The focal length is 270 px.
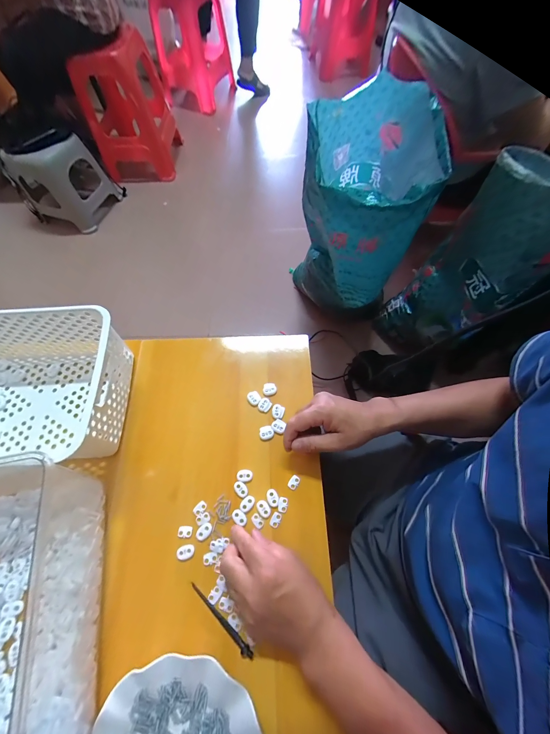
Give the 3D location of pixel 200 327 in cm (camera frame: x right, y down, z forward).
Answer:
(-48.3, -25.8, 174.3)

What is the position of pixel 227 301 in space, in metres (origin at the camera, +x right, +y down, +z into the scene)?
(-0.285, -0.393, 1.614)

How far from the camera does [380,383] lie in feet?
3.04

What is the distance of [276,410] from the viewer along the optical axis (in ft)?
1.39

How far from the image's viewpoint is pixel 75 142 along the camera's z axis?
1.08 m

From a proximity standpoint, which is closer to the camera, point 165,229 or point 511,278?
point 511,278

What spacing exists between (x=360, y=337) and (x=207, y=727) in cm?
113.7

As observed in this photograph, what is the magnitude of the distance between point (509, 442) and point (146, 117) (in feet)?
5.61

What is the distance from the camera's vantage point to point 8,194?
153.4 cm

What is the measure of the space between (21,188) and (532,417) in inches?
73.02

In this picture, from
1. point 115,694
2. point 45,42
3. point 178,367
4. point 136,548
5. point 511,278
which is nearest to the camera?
point 115,694

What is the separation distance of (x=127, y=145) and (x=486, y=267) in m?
1.63

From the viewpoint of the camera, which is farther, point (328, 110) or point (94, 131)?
point (94, 131)

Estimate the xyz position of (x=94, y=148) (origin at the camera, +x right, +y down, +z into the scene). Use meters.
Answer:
(-0.888, -1.073, 1.315)

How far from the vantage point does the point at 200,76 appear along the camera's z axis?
1.57 metres

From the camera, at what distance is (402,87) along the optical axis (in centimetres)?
56.9

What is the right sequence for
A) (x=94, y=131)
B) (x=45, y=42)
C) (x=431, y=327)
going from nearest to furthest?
(x=431, y=327)
(x=45, y=42)
(x=94, y=131)

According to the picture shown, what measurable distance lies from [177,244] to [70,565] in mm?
1499

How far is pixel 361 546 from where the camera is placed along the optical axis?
0.44 metres

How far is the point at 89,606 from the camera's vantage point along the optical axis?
30.5 centimetres

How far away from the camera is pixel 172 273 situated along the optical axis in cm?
157.7

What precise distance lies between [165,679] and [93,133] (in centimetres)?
187.5

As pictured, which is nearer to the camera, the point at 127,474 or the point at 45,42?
the point at 127,474
